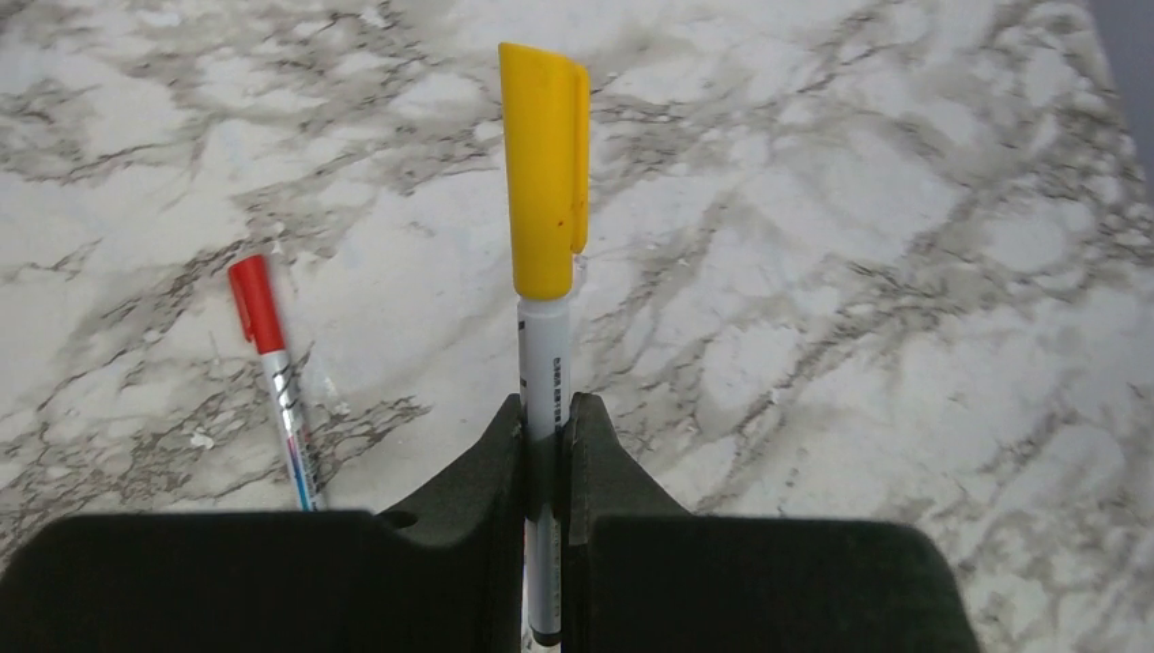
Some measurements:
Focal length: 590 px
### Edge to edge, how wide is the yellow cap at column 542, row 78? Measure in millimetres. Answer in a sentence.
Width-wise, the yellow cap at column 542, row 78 comes in at 13 millimetres.

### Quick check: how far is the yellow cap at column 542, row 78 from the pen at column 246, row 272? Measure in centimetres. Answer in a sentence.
The distance of the yellow cap at column 542, row 78 from the pen at column 246, row 272 is about 20.4 centimetres.

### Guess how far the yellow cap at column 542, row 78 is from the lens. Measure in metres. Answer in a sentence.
Looking through the camera, the yellow cap at column 542, row 78 is about 0.090 metres away.

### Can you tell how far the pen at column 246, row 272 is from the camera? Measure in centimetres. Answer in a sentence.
From the viewpoint of this photo, the pen at column 246, row 272 is 24.4 centimetres away.

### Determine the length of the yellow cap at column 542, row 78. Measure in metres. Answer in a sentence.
In the real world, the longest dimension of the yellow cap at column 542, row 78 is about 0.040 metres.

